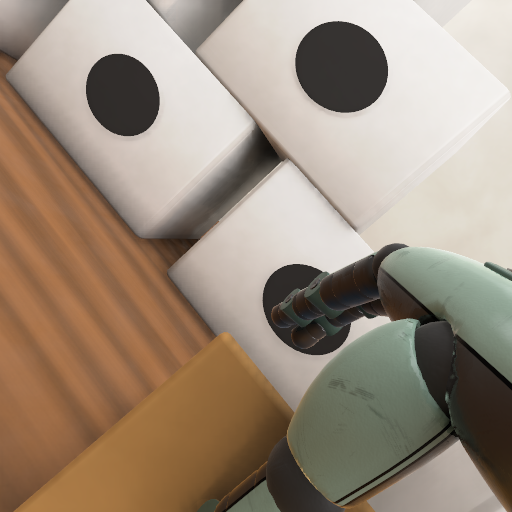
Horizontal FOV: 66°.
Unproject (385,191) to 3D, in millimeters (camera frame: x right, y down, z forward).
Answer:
(142, -71, 436)

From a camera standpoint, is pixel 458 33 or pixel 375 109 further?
pixel 458 33

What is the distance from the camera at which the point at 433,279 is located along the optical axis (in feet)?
0.281

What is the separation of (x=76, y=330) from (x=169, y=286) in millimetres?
193

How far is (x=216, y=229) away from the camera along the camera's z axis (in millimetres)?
485

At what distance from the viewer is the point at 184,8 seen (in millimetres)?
520

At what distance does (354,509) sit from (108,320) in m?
0.282

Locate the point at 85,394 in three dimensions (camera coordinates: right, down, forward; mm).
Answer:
(-112, 91, 260)

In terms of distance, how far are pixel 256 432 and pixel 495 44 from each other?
2109 mm

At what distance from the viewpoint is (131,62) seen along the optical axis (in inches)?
19.70

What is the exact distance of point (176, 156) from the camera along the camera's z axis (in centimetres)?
49.6

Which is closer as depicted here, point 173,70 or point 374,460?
point 374,460

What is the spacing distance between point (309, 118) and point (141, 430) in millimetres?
415

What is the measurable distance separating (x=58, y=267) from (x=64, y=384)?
119 millimetres

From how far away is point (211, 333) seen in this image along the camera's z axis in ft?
1.597

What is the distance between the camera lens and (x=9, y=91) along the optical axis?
1.719ft

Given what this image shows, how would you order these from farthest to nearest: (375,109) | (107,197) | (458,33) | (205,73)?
(458,33)
(107,197)
(205,73)
(375,109)

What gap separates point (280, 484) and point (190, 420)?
3.3 centimetres

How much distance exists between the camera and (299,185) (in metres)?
0.461

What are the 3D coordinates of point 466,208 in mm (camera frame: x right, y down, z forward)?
(914, -206, 1721)

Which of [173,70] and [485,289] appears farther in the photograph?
[173,70]

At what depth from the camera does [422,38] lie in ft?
1.403

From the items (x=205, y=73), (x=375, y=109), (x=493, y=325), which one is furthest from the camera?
(x=205, y=73)
